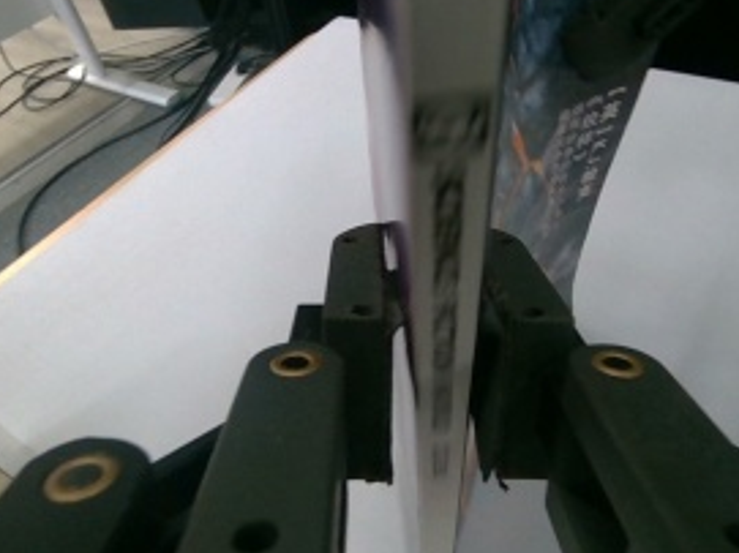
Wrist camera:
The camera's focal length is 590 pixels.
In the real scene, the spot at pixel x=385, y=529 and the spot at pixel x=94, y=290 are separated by 25.6 cm, point to point.
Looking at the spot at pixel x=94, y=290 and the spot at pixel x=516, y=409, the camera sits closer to the spot at pixel x=516, y=409.
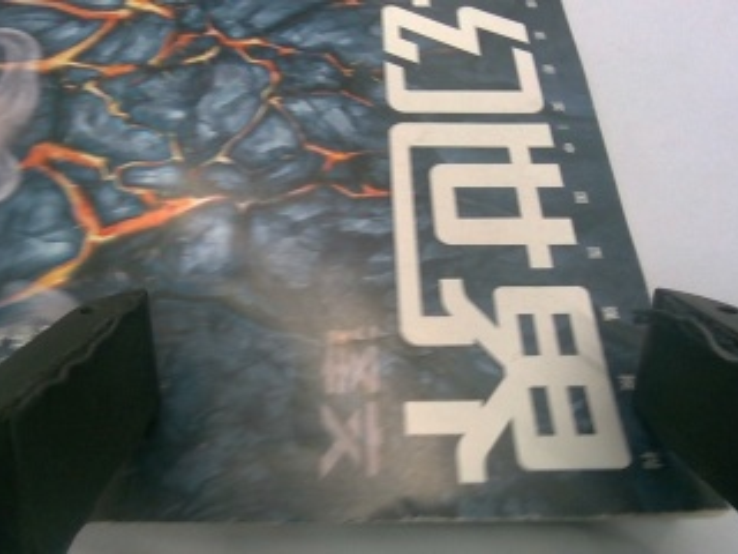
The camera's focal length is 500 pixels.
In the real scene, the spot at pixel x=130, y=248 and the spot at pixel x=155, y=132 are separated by 3.2 cm, point to point.
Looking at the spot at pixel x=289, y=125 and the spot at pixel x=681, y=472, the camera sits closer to the spot at pixel x=681, y=472.
